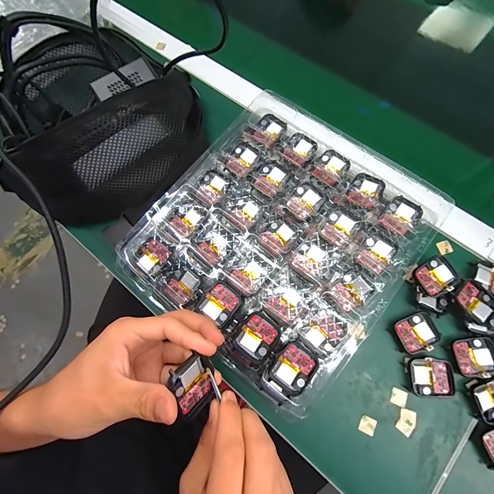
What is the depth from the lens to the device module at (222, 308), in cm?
27.7
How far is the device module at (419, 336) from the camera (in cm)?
28.4
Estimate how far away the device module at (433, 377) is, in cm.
27.4
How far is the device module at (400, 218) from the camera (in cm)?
29.8
